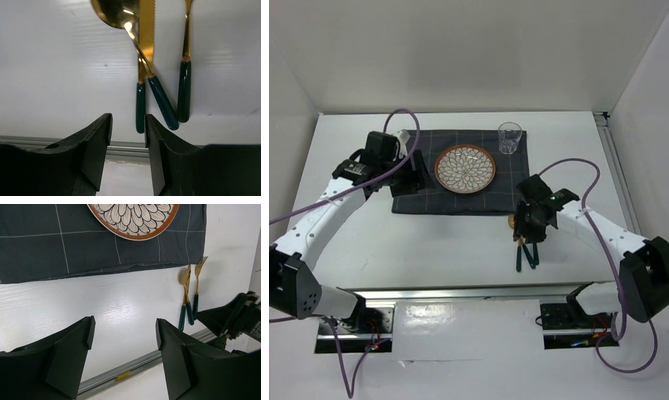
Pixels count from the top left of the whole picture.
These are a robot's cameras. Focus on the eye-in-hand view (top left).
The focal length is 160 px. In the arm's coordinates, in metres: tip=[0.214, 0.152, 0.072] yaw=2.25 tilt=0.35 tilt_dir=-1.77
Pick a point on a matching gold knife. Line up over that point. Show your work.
Matching gold knife: at (140, 106)
Where the gripper would land: (139, 88)
Offset right in the image ≈ 0.002 m
Offset up in the image ≈ -0.025 m
Image right, in the arm's axes = (cos(yaw), sin(yaw)) = (cos(2.25), sin(2.25)) = (-0.628, 0.778)
Image up, in the arm's axes = (-sin(yaw), cos(yaw)) = (-0.778, -0.628)
Move = offset right × image right + offset up × image up = 0.002 × (-0.628, 0.778) + (-0.025) × (-0.778, -0.628) = (0.018, 0.017) m
Goal = tip + move = (0.214, 0.152) + (0.018, 0.017) = (0.232, 0.169) m
Length of the move = √(0.018² + 0.017²) = 0.025 m
Lined up before the move (within 0.02 m)? 0.025 ≥ 0.02, so no
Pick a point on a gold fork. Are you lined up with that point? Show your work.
Gold fork: at (184, 92)
Where the gripper would land: (139, 88)
Offset right in the image ≈ 0.052 m
Offset up in the image ≈ 0.003 m
Image right, in the arm's axes = (cos(yaw), sin(yaw)) = (cos(2.25), sin(2.25)) = (-0.628, 0.778)
Image up, in the arm's axes = (-sin(yaw), cos(yaw)) = (-0.778, -0.628)
Move = offset right × image right + offset up × image up = 0.052 × (-0.628, 0.778) + 0.003 × (-0.778, -0.628) = (-0.035, 0.039) m
Goal = tip + move = (0.214, 0.152) + (-0.035, 0.039) = (0.179, 0.191) m
Length of the move = √((-0.035)² + 0.039²) = 0.052 m
Lined up (within 0.02 m)? 0.052 ≥ 0.02, so no
